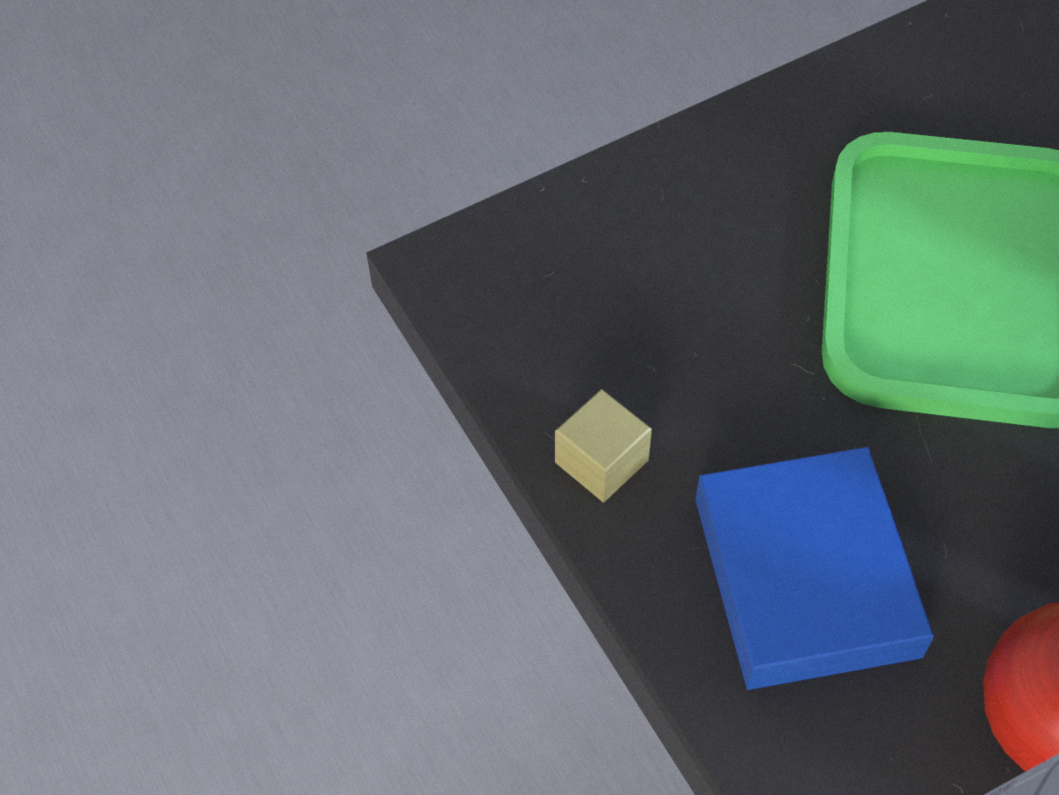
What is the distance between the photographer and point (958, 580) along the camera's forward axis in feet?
1.917

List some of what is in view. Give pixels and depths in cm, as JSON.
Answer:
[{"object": "box", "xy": [811, 568], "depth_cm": 56.4}]

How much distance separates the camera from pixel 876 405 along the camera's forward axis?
2.048 ft

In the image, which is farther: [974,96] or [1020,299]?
[974,96]

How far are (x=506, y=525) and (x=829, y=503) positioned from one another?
1028 millimetres

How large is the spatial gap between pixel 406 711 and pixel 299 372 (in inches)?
16.40

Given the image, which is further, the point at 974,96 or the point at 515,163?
the point at 515,163

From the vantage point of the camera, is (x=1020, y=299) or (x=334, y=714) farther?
(x=334, y=714)

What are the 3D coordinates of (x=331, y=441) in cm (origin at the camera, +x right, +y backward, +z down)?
(-21.4, -164.9, 4.7)

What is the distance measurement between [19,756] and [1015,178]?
1.146 metres

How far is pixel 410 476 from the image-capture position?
1625mm

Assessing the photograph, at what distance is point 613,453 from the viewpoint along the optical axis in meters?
0.586

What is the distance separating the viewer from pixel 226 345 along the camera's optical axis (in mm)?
1717

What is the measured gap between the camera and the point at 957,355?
2.083 feet

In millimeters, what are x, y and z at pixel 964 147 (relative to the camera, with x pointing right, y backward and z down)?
(195, -684, -112)

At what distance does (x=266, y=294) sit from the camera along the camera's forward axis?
1.753 m

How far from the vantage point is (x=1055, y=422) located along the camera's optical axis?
2.019ft

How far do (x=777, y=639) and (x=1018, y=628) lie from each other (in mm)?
83
